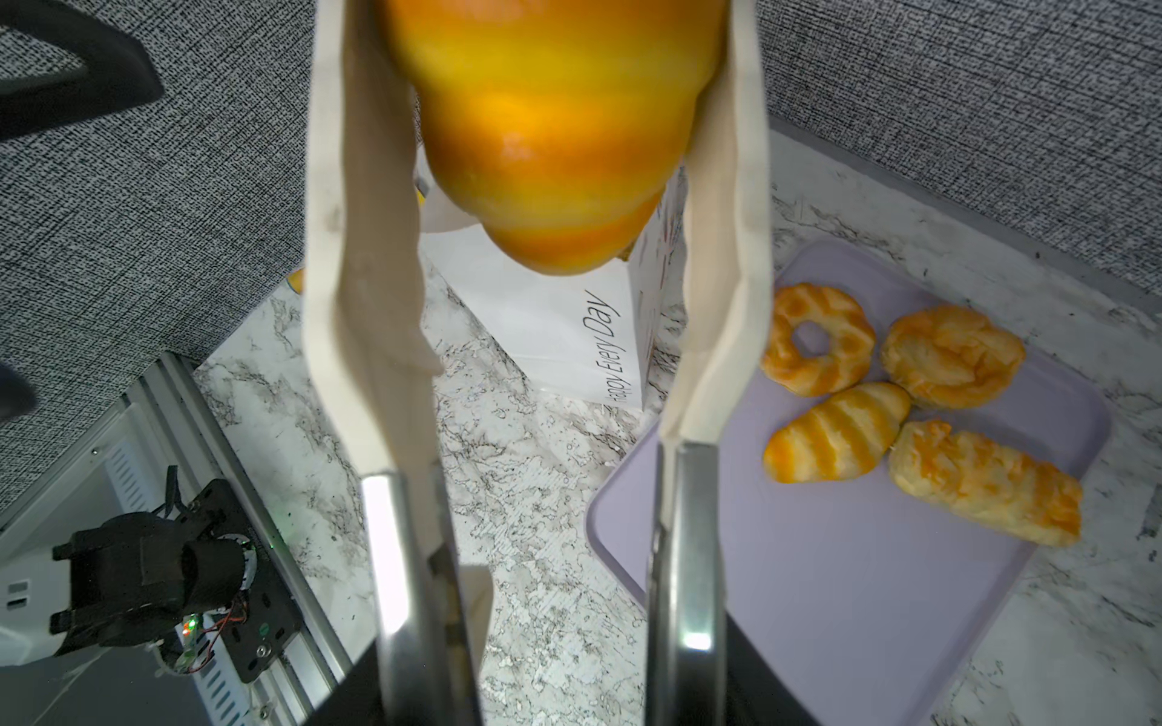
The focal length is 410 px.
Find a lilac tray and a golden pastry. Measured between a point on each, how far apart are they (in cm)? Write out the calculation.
Lilac tray: at (869, 585), depth ≈ 32.6 cm
Golden pastry: at (958, 470), depth ≈ 30.4 cm
Difference in the image plane ≈ 10.6 cm
Depth difference = 32.6 - 30.4 = 2.2 cm
Distance = sqrt(difference in the image plane^2 + depth difference^2) = sqrt(10.6^2 + 2.2^2) = 10.8 cm
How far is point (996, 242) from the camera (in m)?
0.394
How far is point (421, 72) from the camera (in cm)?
7.0
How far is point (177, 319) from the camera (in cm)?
55.6
